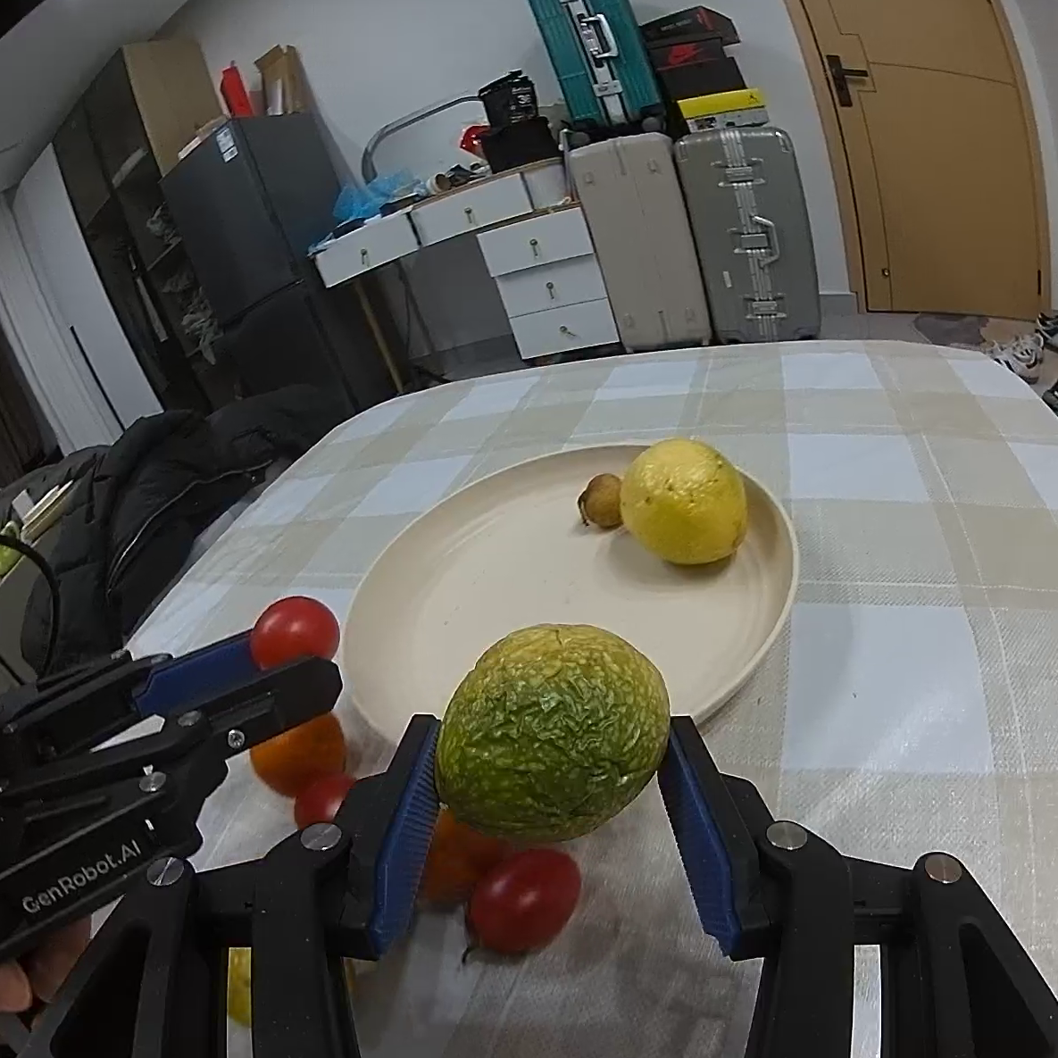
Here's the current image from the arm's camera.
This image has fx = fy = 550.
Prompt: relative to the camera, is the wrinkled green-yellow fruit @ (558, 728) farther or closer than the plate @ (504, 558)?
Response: closer

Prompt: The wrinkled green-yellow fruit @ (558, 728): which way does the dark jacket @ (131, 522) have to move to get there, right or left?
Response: right

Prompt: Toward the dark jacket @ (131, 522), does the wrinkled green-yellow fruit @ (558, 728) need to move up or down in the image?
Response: up

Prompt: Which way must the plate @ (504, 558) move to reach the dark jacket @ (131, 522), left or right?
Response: left

